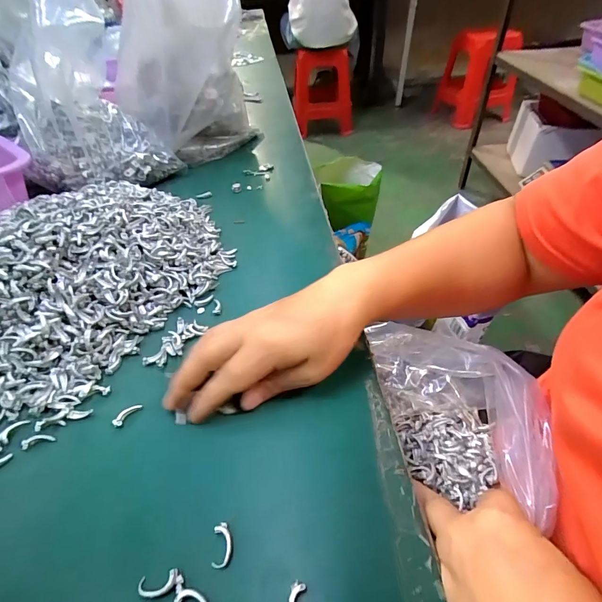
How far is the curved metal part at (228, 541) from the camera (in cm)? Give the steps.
Edges: (224, 521), (221, 569)
Actual size ≈ 2.7 cm
Apparent size = sqrt((224 - 221)^2 + (569 - 521)^2) = 48 px
Focal length ≈ 370 px
Depth = focal length * actual size / apparent size = 370 * 2.7 / 48 = 20.8 cm
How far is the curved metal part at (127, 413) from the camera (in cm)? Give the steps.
Edges: (113, 427), (139, 404)
Actual size ≈ 2.5 cm
Apparent size = sqrt((139 - 113)^2 + (427 - 404)^2) = 35 px
Depth = focal length * actual size / apparent size = 370 * 2.5 / 35 = 26.4 cm
